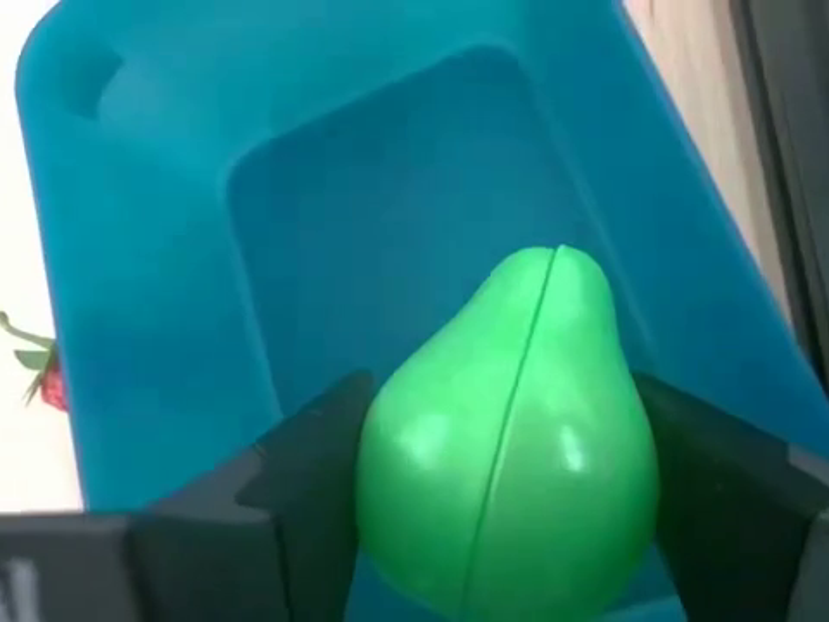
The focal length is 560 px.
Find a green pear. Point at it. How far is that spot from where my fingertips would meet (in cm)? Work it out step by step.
Where the fingertips would meet: at (488, 404), depth ≈ 10.9 cm
Green pear: at (508, 431), depth ≈ 7.7 cm
Ahead = object depth − fingertip depth = 7.7 − 10.9 = -3.2 cm
Right of the fingertips ≈ 0.0 cm
Down from the fingertips ≈ -0.2 cm
Distance = √(ahead² + right² + down²) = √((-3.2)² + 0.0² + (-0.2)²) = 3.2 cm
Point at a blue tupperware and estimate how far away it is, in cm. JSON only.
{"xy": [178, 311], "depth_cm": 14.6}
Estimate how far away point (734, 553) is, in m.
0.07
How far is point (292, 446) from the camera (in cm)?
7.1
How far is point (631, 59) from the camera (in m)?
0.10
